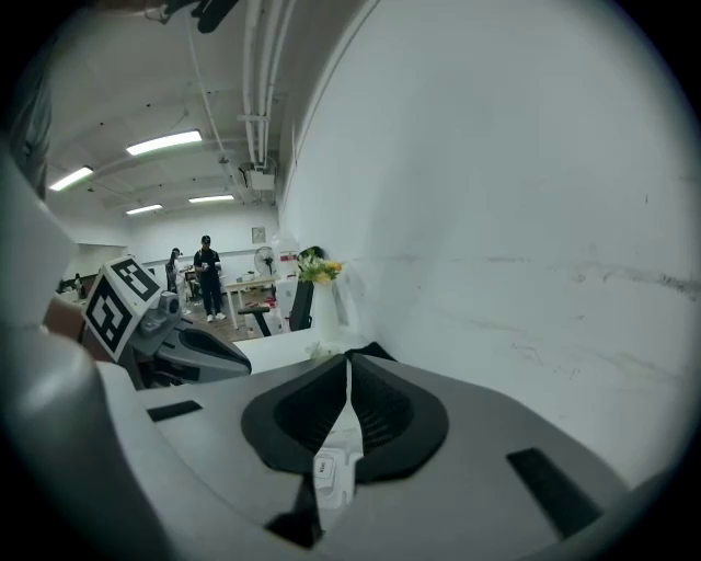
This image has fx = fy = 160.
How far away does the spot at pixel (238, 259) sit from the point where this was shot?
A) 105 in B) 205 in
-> B) 205 in
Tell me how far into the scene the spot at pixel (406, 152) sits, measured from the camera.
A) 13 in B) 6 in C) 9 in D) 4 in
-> A) 13 in
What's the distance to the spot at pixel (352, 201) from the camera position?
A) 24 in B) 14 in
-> A) 24 in
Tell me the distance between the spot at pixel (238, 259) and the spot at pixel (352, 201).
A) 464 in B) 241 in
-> B) 241 in
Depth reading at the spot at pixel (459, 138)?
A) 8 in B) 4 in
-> A) 8 in
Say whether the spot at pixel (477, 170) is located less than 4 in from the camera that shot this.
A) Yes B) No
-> B) No
